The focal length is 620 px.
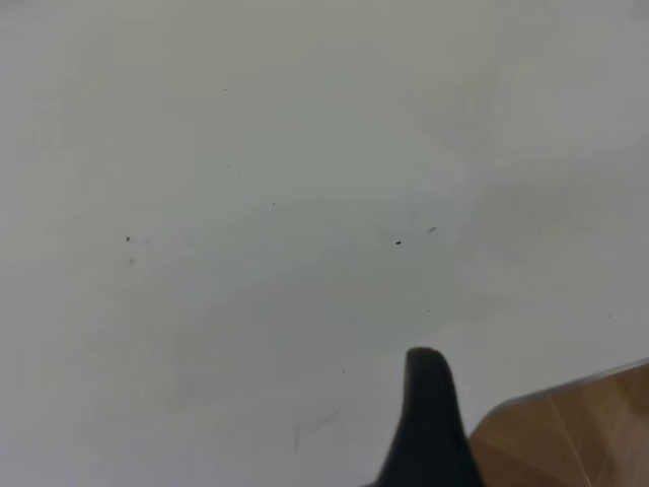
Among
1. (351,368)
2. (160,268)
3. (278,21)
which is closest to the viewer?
(351,368)

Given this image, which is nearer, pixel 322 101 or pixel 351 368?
pixel 351 368

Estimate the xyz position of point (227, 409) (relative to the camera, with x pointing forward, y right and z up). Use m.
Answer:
(0.424, -0.071, -0.108)

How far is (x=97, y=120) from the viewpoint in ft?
1.795

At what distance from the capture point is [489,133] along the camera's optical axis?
508mm

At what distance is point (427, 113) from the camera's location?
20.58 inches

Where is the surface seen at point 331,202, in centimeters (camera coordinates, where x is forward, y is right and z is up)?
(49.2, 0.0, 3.9)

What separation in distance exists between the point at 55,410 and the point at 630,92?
0.503 metres

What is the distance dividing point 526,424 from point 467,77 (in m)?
0.292

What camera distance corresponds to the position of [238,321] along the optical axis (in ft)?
1.484

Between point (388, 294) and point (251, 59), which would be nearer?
point (388, 294)

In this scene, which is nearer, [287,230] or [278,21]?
[287,230]

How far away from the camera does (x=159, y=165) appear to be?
52.1cm

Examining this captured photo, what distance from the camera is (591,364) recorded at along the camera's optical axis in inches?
16.54

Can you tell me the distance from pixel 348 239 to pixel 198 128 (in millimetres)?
171

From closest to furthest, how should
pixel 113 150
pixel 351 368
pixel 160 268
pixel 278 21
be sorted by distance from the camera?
pixel 351 368
pixel 160 268
pixel 113 150
pixel 278 21

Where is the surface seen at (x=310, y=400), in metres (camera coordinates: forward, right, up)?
(0.423, -0.014, -0.102)

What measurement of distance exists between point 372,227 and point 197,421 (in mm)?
190

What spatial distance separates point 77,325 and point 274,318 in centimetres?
14.5

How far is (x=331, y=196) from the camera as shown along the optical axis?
0.495m

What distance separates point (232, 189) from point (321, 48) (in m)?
0.164

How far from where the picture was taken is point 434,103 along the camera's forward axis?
1.728 feet

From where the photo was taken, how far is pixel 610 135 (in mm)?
496
